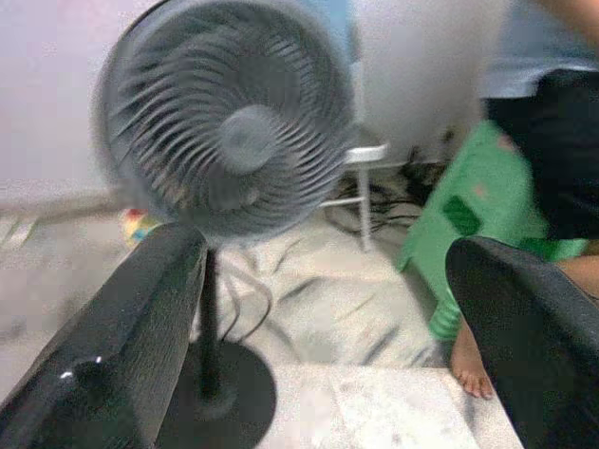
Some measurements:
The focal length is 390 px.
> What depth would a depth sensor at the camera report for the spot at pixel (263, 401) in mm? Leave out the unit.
844
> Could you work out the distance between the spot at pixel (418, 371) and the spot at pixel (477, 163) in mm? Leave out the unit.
556
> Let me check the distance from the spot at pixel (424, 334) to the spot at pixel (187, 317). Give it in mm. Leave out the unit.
1106
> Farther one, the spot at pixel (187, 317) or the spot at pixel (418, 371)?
spot at pixel (418, 371)
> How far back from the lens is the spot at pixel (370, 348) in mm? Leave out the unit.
1016
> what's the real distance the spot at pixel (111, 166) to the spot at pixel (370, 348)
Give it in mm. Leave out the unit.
853
